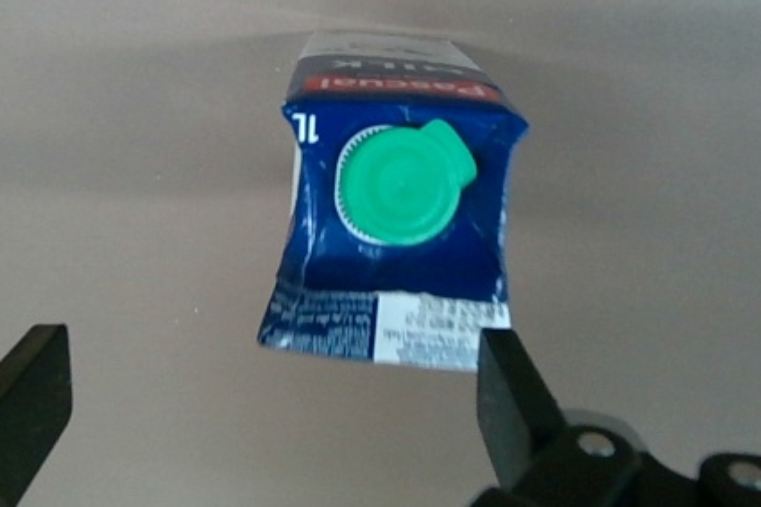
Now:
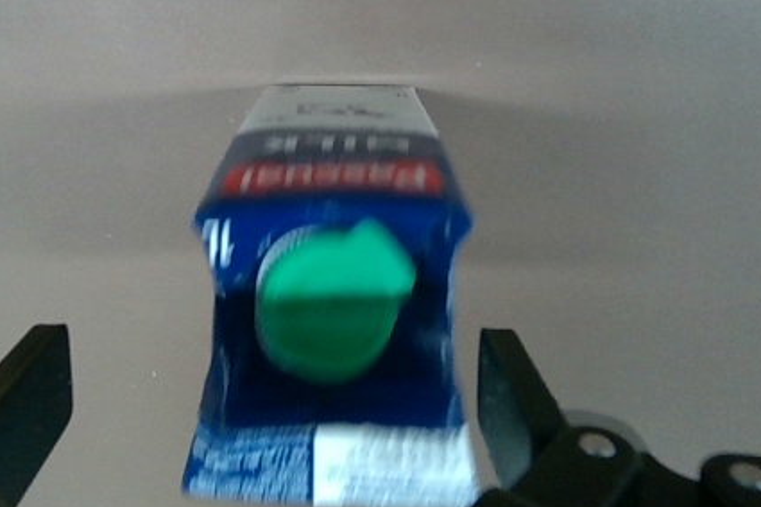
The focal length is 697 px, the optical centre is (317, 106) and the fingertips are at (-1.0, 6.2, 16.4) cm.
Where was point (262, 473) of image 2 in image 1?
[330, 332]
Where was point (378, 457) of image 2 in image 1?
[433, 323]
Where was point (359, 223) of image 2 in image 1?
[427, 122]
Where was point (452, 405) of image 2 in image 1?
[500, 281]
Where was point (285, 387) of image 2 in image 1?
[359, 252]
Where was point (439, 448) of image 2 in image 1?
[487, 318]
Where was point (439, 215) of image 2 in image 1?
[498, 122]
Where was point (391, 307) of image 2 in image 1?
[455, 191]
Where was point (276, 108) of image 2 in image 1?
[331, 43]
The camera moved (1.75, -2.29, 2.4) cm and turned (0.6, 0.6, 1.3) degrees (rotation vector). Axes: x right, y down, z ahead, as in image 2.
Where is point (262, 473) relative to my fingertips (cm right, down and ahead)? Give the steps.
In image 1: (330, 332)
Lens distortion: small
Corrected for the turn = (330, 332) rotated by (-0.6, -0.6, -1.3) degrees = (328, 340)
Parallax in y = 340 - 473 = -133 px
Pixels from centre = 340 - 106 = 234 px
Depth = (focal length * move down - pixels from centre * move ahead) / parallax = (697 * (-2.29) - 234 * 2.4) / (-133) = (-1596.13 - 561.6) / (-133) = -2157.73 / (-133) = 16.2 cm
Right of the camera = (x - centre x) * depth / focal length = (262 - 317) * 16.2 / 697 = -1.3 cm
Down from the camera = (y - centre y) * depth / focal length = (473 - 106) * 16.2 / 697 = 8.5 cm
From the fingertips = (right, down, depth) - fingertips = (-1.3, 8.5, 16.2) - (-1.0, 6.2, 16.4) = (-0.3, 2.3, -0.2) cm
Is that point where the fingertips would close? no
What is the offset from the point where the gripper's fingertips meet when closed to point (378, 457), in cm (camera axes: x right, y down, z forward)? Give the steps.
In image 1: (433, 323)
Lens distortion: small
Corrected for the turn = (433, 323) rotated by (-0.6, -0.6, -1.3) degrees = (431, 328)
Parallax in y = 328 - 457 = -129 px
Pixels from centre = 328 - 106 = 222 px
Depth = (focal length * move down - pixels from centre * move ahead) / parallax = (697 * (-2.29) - 222 * 2.4) / (-129) = (-1596.13 - 532.8) / (-129) = -2128.93 / (-129) = 16.5 cm
Right of the camera = (x - centre x) * depth / focal length = (378 - 317) * 16.5 / 697 = 1.4 cm
Down from the camera = (y - centre y) * depth / focal length = (457 - 106) * 16.5 / 697 = 8.3 cm
From the fingertips = (right, down, depth) - fingertips = (1.4, 8.3, 16.5) - (-1.0, 6.2, 16.4) = (2.4, 2.1, 0.1) cm
Is that point where the fingertips would close? no
